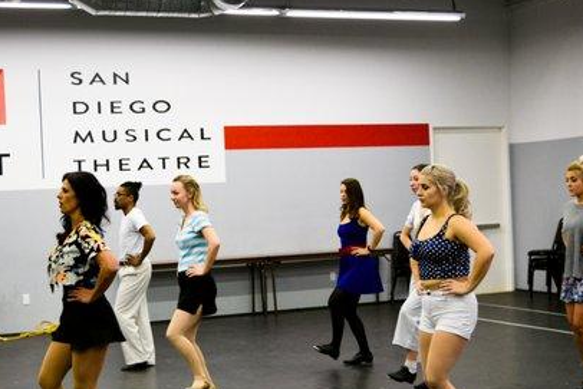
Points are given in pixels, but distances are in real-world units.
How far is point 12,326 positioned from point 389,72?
5.82 m

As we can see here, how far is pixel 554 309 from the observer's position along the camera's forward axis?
10433mm

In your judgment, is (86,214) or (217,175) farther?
(217,175)

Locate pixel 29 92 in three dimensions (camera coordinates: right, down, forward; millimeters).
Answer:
(-3031, -1180, 10459)

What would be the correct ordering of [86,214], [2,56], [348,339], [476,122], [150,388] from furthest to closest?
[476,122] → [2,56] → [348,339] → [150,388] → [86,214]

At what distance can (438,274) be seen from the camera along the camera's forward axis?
14.5 feet

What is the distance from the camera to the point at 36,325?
10331mm

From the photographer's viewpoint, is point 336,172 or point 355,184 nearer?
point 355,184

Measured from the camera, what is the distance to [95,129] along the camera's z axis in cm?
1069

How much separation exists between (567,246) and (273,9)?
18.5 ft

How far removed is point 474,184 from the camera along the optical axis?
41.6ft

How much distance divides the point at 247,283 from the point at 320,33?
338 cm

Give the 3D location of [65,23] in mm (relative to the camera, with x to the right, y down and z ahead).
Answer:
(-2659, -2009, 10658)

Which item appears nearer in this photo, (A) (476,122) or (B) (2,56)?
(B) (2,56)

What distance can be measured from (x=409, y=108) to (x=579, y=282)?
672cm

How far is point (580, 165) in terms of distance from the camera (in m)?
5.75

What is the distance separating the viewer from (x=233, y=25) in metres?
11.4

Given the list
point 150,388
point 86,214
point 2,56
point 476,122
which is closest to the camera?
point 86,214

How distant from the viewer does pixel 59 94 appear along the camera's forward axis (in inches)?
416

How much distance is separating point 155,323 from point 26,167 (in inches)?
93.6

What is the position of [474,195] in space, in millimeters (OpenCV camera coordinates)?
(2533, 21, 12665)

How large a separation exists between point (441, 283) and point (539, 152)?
8481 mm

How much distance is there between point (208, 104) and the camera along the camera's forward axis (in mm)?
11258
